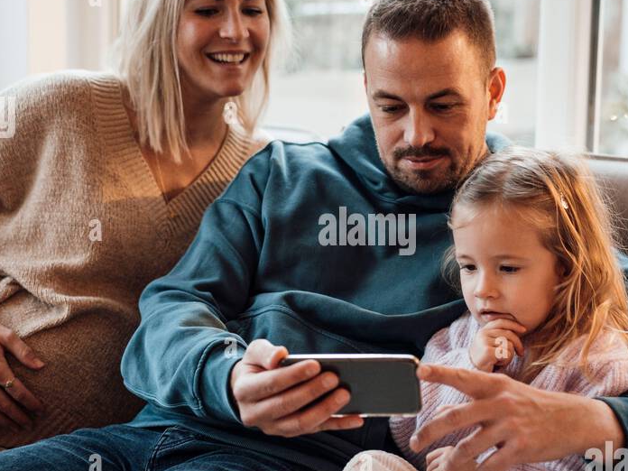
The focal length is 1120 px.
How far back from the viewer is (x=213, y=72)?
1.99 m

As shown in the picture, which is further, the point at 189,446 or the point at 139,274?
the point at 139,274

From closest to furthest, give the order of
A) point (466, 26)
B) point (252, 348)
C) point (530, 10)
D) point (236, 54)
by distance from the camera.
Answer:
point (252, 348) < point (466, 26) < point (236, 54) < point (530, 10)

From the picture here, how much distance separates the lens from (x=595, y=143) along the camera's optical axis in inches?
95.2

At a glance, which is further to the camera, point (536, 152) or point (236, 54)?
point (236, 54)

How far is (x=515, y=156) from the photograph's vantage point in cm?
155

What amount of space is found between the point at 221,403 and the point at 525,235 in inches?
18.0

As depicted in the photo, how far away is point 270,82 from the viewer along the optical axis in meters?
2.21

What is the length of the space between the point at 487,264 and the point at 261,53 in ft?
2.52

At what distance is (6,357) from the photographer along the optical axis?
188 centimetres

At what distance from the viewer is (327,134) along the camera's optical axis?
2728mm

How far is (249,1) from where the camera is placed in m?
2.03

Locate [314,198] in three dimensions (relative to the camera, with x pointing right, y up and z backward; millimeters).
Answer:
(1, 58, -1792)

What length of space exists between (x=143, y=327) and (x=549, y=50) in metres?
1.17

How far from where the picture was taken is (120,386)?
1912mm

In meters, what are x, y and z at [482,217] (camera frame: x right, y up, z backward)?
(0.23, 0.02, -1.50)

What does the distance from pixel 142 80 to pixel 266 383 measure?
0.83 meters

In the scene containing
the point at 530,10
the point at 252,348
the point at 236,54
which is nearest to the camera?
the point at 252,348

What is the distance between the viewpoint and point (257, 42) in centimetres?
206

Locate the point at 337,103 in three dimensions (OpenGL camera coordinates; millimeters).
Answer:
(59, 320, -2735)

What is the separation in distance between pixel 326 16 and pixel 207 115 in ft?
2.38

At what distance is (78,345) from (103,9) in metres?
1.27

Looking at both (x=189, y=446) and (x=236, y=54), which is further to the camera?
(x=236, y=54)
